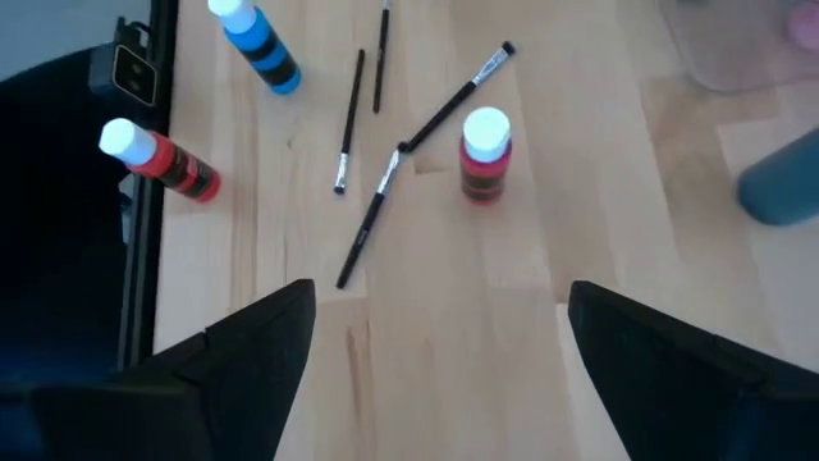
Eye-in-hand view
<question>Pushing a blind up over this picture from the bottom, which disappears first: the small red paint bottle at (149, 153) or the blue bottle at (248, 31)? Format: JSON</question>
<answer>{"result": "the small red paint bottle"}</answer>
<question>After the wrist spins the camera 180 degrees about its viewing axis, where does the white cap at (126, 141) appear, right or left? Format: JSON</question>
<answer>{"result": "right"}</answer>
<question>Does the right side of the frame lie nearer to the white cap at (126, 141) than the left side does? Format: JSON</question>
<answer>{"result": "no"}</answer>
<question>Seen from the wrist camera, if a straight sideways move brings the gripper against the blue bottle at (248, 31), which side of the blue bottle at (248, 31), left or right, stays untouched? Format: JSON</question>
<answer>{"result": "left"}</answer>
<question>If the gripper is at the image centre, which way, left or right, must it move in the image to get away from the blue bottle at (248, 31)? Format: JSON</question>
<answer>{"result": "right"}</answer>
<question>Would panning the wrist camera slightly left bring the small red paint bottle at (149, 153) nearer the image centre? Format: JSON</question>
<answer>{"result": "yes"}</answer>
